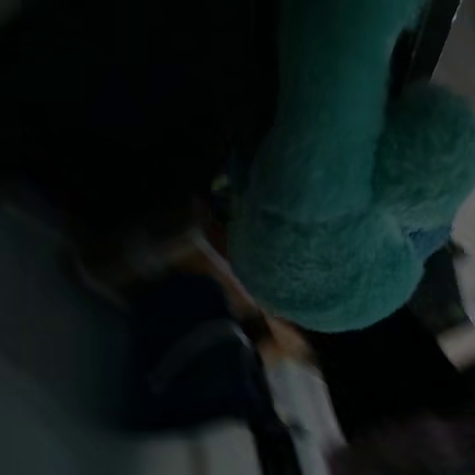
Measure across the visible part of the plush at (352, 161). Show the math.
Real size ≈ 3.9 cm
Edge pixels: (264, 142), (471, 188)
Size in pixels = √((471 - 264)² + (188 - 142)²) = 212 px
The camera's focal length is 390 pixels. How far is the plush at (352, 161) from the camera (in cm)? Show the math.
Distance = focal length × real size / size in pixels = 390 × 3.9 / 212 = 7.2 cm
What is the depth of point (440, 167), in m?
0.07
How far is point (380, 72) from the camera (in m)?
0.07
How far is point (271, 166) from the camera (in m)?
0.07
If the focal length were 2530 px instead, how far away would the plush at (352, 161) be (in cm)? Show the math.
Distance = focal length × real size / size in pixels = 2530 × 3.9 / 212 = 46.5 cm
